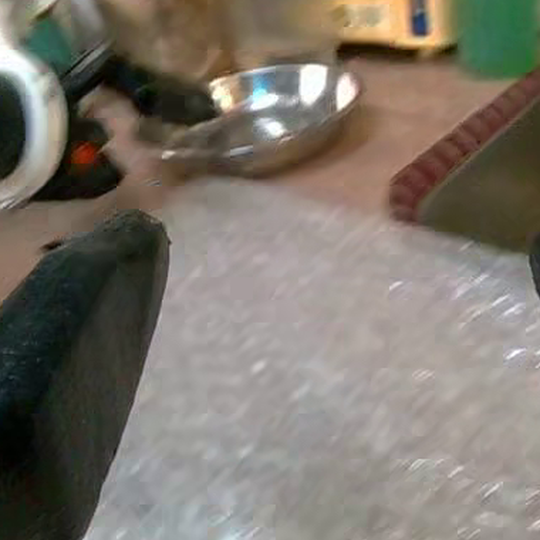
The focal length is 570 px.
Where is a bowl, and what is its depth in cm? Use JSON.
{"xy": [284, 110], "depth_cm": 43.3}
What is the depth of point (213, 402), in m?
0.187
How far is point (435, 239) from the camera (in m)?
0.238
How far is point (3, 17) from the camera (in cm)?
25.8
